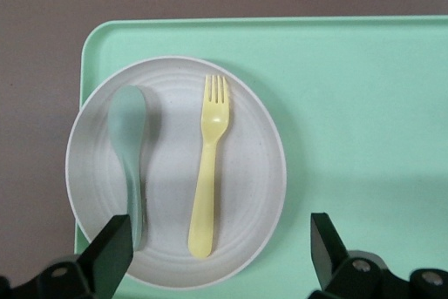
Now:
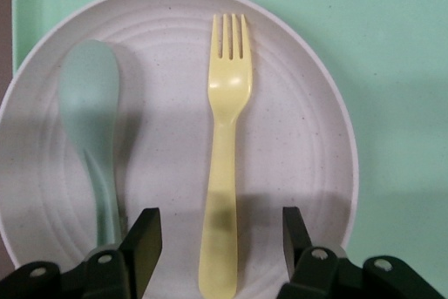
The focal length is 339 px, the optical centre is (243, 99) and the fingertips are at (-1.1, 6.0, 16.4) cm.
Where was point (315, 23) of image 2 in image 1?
[273, 82]
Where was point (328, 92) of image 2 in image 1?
[271, 131]
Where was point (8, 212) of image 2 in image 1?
[74, 186]
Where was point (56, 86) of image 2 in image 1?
[106, 111]
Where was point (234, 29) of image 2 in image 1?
[218, 84]
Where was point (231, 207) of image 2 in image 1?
[211, 197]
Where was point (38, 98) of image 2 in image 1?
[95, 118]
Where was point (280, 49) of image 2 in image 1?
[247, 99]
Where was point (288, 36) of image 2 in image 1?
[250, 93]
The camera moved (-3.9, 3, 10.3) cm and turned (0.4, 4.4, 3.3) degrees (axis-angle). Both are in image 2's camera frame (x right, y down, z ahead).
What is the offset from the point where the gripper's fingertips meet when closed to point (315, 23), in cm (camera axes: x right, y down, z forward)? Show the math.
In image 1: (273, 82)
Lens distortion: small
Without the rotation = (273, 82) rotated by (-0.4, -4.4, -3.3) degrees = (246, 83)
Parallax in x = 246 − 315 = -69 px
Pixels from centre = 246 − 243 = 3 px
Depth = (focal length × move right − pixels from centre × move ahead) / parallax = (339 × (-3.9) − 3 × 10.3) / (-69) = (-1322.1 − 30.9) / (-69) = -1353 / (-69) = 19.6 cm
Right of the camera = (x − centre x) × depth / focal length = (315 − 243) × 19.6 / 339 = 4.2 cm
Down from the camera = (y − centre y) × depth / focal length = (23 − 99) × 19.6 / 339 = -4.4 cm
Offset = (right, down, depth) − fingertips = (4.2, -4.4, 19.6) − (-1.1, 6.0, 16.4) = (5.3, -10.4, 3.2) cm
Between the fingers? no
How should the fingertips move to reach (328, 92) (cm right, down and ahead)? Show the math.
In image 1: (271, 131)
Lens distortion: small
Without the rotation = (271, 131) rotated by (-0.4, -4.4, -3.3) degrees = (247, 132)
Parallax in x = 247 − 328 = -81 px
Pixels from centre = 247 − 243 = 4 px
Depth = (focal length × move right − pixels from centre × move ahead) / parallax = (339 × (-3.9) − 4 × 10.3) / (-81) = (-1322.1 − 41.2) / (-81) = -1363.3 / (-81) = 16.8 cm
Right of the camera = (x − centre x) × depth / focal length = (328 − 243) × 16.8 / 339 = 4.2 cm
Down from the camera = (y − centre y) × depth / focal length = (92 − 99) × 16.8 / 339 = -0.3 cm
Offset = (right, down, depth) − fingertips = (4.2, -0.3, 16.8) − (-1.1, 6.0, 16.4) = (5.3, -6.3, 0.4) cm
Between the fingers? no
